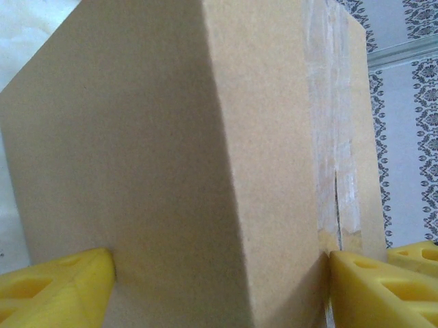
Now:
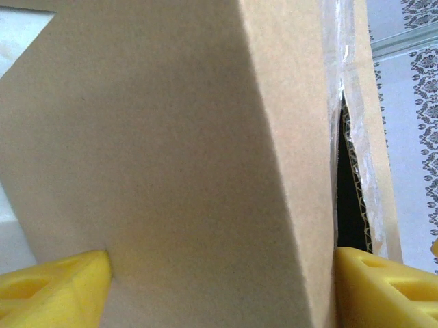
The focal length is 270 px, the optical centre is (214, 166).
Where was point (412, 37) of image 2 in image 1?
[414, 47]
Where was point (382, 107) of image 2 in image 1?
[382, 114]
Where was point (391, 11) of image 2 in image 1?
[394, 21]
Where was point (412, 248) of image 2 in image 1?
hidden
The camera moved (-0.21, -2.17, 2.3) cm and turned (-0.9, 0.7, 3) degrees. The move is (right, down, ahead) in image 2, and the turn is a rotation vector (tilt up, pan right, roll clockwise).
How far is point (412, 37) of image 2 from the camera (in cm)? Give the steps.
Same point in image 1: (414, 47)
Lens distortion: small
Corrected for the turn = (414, 47) rotated by (0.9, -0.7, -3) degrees = (404, 33)
Parallax in x = 404 - 412 = -8 px, too small to triangulate
Depth by eye ≈ 62.8 cm
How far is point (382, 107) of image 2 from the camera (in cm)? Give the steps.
Same point in image 1: (382, 114)
Lens distortion: small
Corrected for the turn = (382, 114) rotated by (0.9, -0.7, -3) degrees = (375, 101)
Parallax in x = 375 - 382 = -7 px, too small to triangulate
Depth by eye ≈ 67.4 cm
